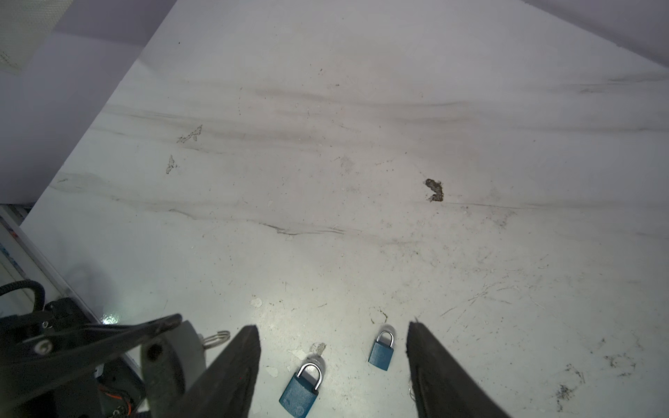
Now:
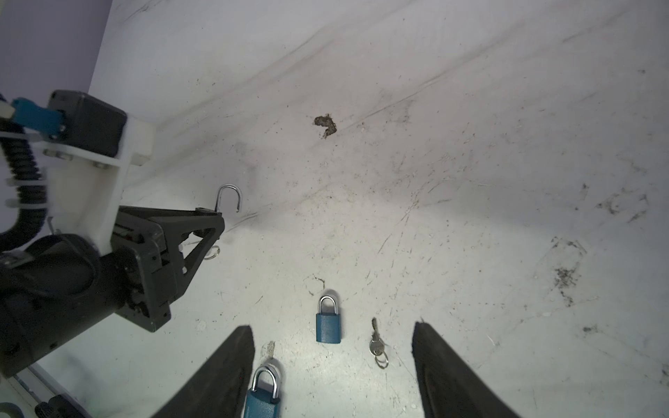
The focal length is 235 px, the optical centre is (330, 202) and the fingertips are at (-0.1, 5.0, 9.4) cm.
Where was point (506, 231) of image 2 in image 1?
[540, 345]
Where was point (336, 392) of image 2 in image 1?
[368, 402]
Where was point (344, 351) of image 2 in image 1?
[385, 375]
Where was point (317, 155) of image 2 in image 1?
[418, 211]
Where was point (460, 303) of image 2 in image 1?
[487, 379]
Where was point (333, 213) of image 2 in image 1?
[414, 267]
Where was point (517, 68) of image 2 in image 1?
[598, 234]
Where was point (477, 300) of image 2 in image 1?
[500, 381]
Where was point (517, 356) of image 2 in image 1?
out of view
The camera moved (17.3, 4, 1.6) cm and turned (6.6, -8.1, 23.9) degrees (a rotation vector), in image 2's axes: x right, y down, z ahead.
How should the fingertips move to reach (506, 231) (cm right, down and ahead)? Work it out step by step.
Match in image 1: (540, 345)
Lens distortion: small
Corrected for the turn = (540, 345) rotated by (-6.6, 8.1, -23.9) degrees = (686, 281)
Parallax in x = 686 − 506 = 180 px
Pixels from centre = 686 − 330 = 356 px
Depth = (focal length × move right − pixels from centre × move ahead) / parallax = (235 × 17.3 − 356 × 1.6) / 180 = (4065.5 − 569.6) / 180 = 3495.9 / 180 = 19.4 cm
Right of the camera = (x − centre x) × depth / focal length = (506 − 330) × 19.4 / 235 = 14.5 cm
Down from the camera = (y − centre y) × depth / focal length = (231 − 202) × 19.4 / 235 = 2.4 cm
From the fingertips = (right, down, depth) − fingertips = (14.5, 2.4, 19.4) − (-0.1, 5.0, 9.4) = (14.6, -2.6, 10.0) cm
Is that point where the fingertips would close? no
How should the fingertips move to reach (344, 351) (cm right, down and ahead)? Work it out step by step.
Match in image 1: (385, 375)
Lens distortion: small
Corrected for the turn = (385, 375) rotated by (-6.6, 8.1, -23.9) degrees = (512, 382)
Parallax in x = 512 − 344 = 168 px
Pixels from centre = 512 − 330 = 182 px
Depth = (focal length × move right − pixels from centre × move ahead) / parallax = (235 × 17.3 − 182 × 1.6) / 168 = (4065.5 − 291.2) / 168 = 3774.3 / 168 = 22.5 cm
Right of the camera ≈ 1.3 cm
Down from the camera ≈ 13.4 cm
From the fingertips = (right, down, depth) − fingertips = (1.3, 13.4, 22.5) − (-0.1, 5.0, 9.4) = (1.4, 8.4, 13.1) cm
Is that point where the fingertips would close? no
